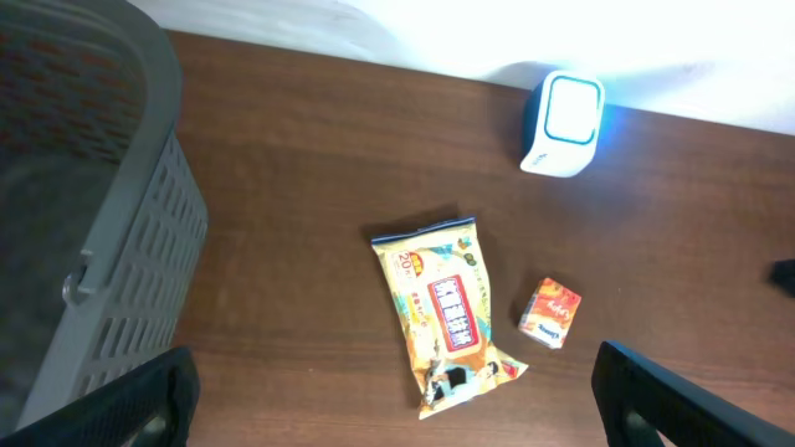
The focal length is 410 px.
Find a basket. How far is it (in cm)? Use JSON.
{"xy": [101, 230], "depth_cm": 20.6}
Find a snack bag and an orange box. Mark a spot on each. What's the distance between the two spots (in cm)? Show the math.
Snack bag: pixel (431, 258), depth: about 49.8 cm
Orange box: pixel (548, 317), depth: about 51.5 cm
Gap across the image: about 16.9 cm
Depth gap = 51.5 - 49.8 = 1.7 cm
Total distance = sqrt(gap across the image^2 + depth gap^2) = sqrt(16.9^2 + 1.7^2) = 17.0 cm
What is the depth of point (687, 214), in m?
0.625
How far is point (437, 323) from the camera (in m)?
0.473
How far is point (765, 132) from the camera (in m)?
0.699
